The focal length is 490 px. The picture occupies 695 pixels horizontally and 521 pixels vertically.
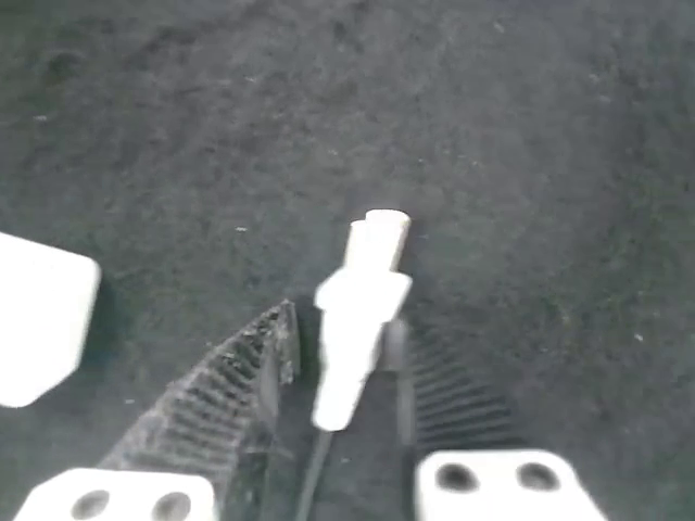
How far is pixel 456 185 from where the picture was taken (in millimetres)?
119

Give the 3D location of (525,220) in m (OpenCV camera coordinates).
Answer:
(0.045, -0.008, 0.122)

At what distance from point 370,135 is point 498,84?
32mm

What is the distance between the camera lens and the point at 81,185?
0.113 metres

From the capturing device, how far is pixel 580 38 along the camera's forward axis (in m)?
0.116

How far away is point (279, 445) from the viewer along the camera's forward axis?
0.413 ft

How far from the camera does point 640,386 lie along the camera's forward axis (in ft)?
0.433

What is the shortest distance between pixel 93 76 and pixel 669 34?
134 mm

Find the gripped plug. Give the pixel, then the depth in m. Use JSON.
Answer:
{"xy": [363, 308], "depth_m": 0.114}

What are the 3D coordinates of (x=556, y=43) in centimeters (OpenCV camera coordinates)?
(5.0, -4.9, 11.6)

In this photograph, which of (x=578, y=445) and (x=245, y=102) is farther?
(x=578, y=445)

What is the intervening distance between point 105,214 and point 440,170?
79 millimetres

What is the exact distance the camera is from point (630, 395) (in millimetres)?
132

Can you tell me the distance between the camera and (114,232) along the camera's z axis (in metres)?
0.115

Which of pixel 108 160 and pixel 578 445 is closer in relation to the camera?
pixel 108 160

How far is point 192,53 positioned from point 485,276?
87mm

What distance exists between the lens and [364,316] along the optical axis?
11.4cm

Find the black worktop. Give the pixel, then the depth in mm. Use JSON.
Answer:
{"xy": [489, 129], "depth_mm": 118}
